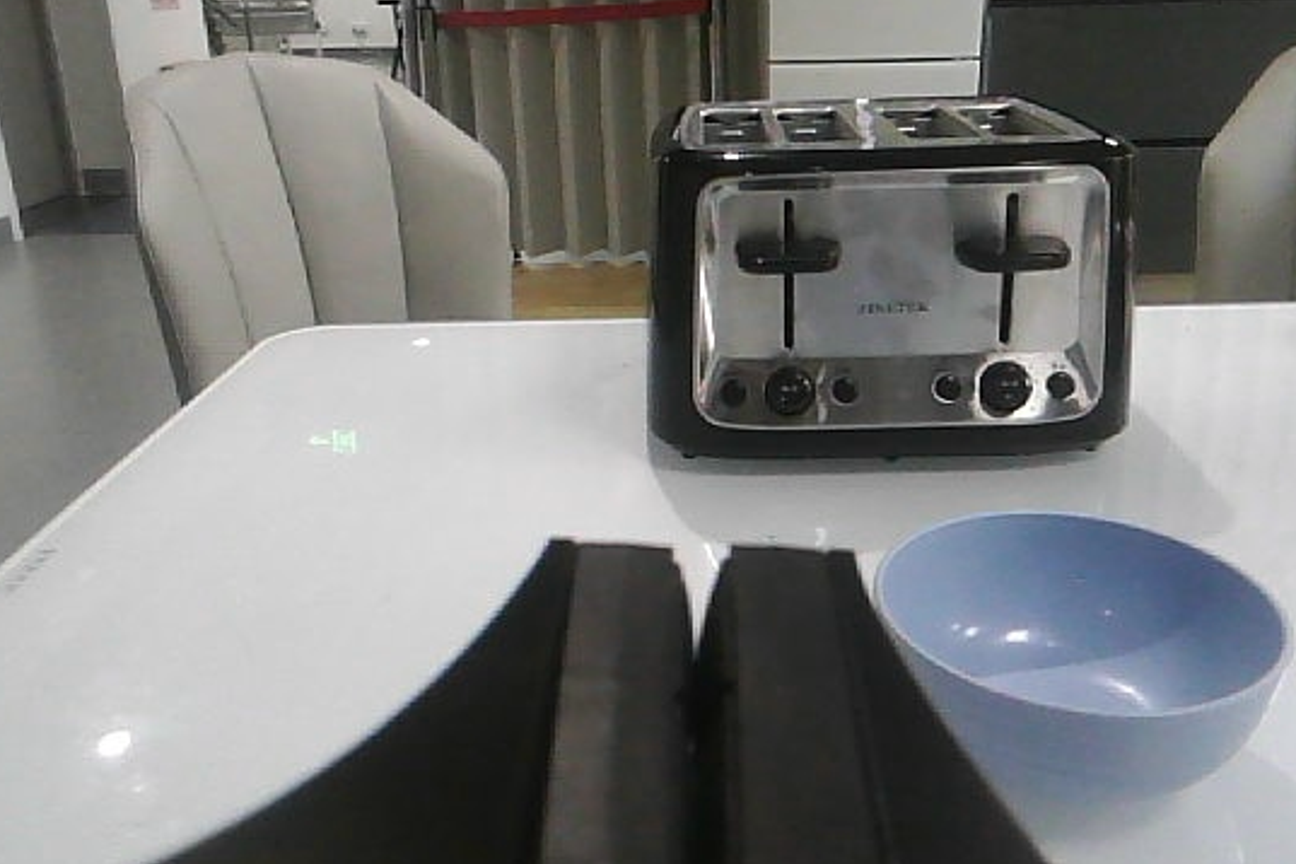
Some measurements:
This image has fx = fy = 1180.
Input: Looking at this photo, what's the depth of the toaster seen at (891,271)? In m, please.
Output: around 0.629 meters
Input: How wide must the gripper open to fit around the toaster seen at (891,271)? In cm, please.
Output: around 25.4 centimeters
